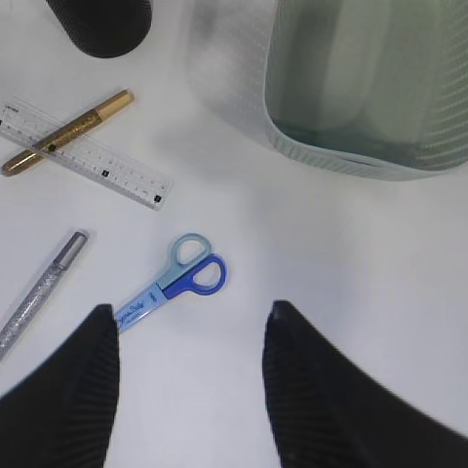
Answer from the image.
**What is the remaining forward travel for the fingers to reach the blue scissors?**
around 0.239 metres

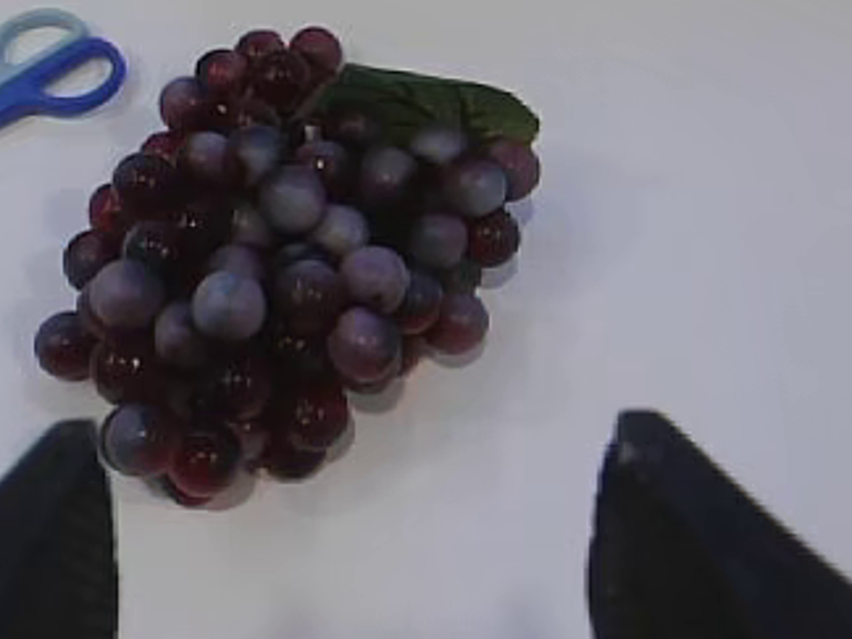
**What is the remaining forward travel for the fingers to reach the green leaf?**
around 0.246 metres

